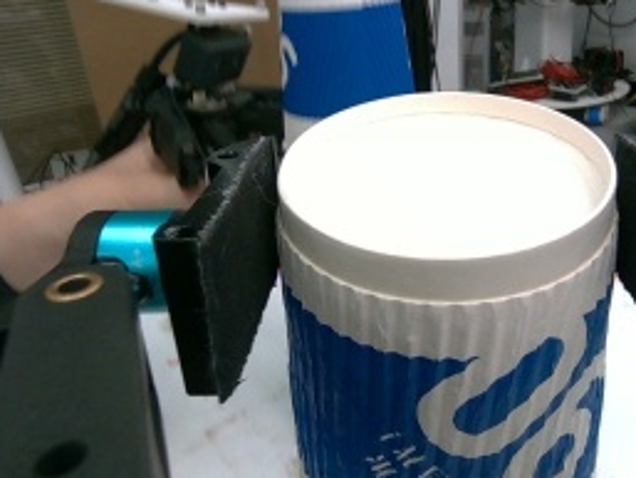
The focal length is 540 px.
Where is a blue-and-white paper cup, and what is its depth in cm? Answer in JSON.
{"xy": [345, 43], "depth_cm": 25.3}
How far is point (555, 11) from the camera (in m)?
3.098
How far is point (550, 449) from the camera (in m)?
0.092
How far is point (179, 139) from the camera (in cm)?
28.3
